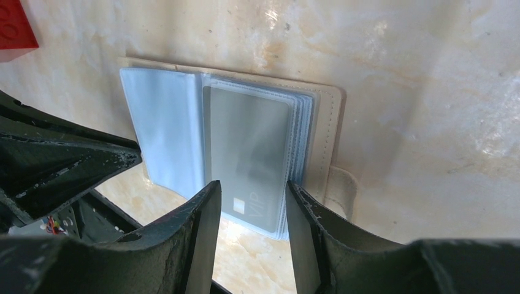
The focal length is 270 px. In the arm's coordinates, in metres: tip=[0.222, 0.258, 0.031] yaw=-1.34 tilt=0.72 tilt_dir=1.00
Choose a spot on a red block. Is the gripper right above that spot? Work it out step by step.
Red block: at (16, 35)
Spot straight below the gripper: (264, 177)
Gap right in the image ~ -0.261 m
Gap up in the image ~ 0.080 m
Image right, in the arm's axes = (cos(yaw), sin(yaw)) = (cos(-1.34), sin(-1.34)) = (0.229, -0.973)
Image up, in the arm's axes = (-sin(yaw), cos(yaw)) = (0.973, 0.229)
Move = gap right * image right + gap up * image up = -0.261 * (0.229, -0.973) + 0.080 * (0.973, 0.229) = (0.018, 0.272) m
New position = tip + move = (0.222, 0.258) + (0.018, 0.272) = (0.240, 0.530) m
Length of the move = sqrt(0.018**2 + 0.272**2) = 0.273 m
Lined up (within 0.02 m)? 0.273 >= 0.02, so no
